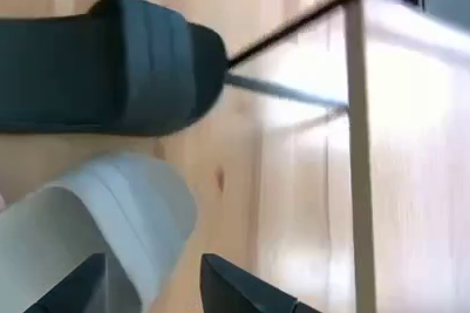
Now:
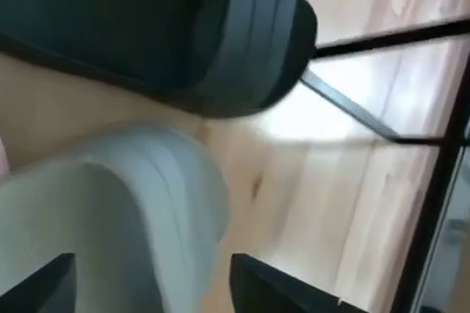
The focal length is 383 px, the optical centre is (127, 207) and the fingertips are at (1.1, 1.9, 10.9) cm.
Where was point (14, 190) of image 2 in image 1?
[5, 218]
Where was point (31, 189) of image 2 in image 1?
[17, 215]
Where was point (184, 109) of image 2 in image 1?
[138, 135]
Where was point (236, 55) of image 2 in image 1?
[146, 88]
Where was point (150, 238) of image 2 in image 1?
[107, 236]
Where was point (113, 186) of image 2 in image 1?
[72, 201]
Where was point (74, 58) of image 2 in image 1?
[38, 122]
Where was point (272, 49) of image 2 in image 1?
[179, 74]
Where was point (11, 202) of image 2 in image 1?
[5, 223]
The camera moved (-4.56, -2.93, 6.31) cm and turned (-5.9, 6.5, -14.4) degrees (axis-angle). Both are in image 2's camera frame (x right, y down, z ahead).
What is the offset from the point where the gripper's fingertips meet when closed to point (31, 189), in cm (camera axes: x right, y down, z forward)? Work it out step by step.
Same point in image 1: (17, 215)
Lens distortion: small
Corrected for the turn = (17, 215) rotated by (5.9, -6.5, 14.4) degrees = (-26, 141)
Parallax in x = -26 - 31 = -57 px
Pixels from centre = -26 - 127 = -153 px
Depth = (focal length * move right - pixels from centre * move ahead) / parallax = (383 * (-4.56) - (-153) * 6.31) / (-57) = (-1746.48 - (-965.43)) / (-57) = -781.05 / (-57) = 13.7 cm
Right of the camera = (x - centre x) * depth / focal length = (31 - 127) * 13.7 / 383 = -3.4 cm
Down from the camera = (y - centre y) * depth / focal length = (189 - 207) * 13.7 / 383 = -0.6 cm
From the fingertips = (right, down, depth) - fingertips = (-3.4, -0.6, 13.7) - (1.1, 1.9, 10.9) = (-4.5, -2.5, 2.8) cm
Between the fingers? no
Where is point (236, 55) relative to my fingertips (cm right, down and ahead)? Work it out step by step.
Same point in image 1: (146, 88)
Lens distortion: small
Corrected for the turn = (146, 88) rotated by (5.9, -6.5, 14.4) degrees = (138, 47)
Parallax in x = 138 - 236 = -98 px
Pixels from centre = 138 - 127 = 11 px
Depth = (focal length * move right - pixels from centre * move ahead) / parallax = (383 * (-4.56) - 11 * 6.31) / (-98) = (-1746.48 - 69.41) / (-98) = -1815.89 / (-98) = 18.5 cm
Right of the camera = (x - centre x) * depth / focal length = (236 - 127) * 18.5 / 383 = 5.3 cm
Down from the camera = (y - centre y) * depth / focal length = (55 - 207) * 18.5 / 383 = -7.3 cm
From the fingertips = (right, down, depth) - fingertips = (5.3, -7.3, 18.5) - (1.1, 1.9, 10.9) = (4.2, -9.2, 7.6) cm
Between the fingers? no
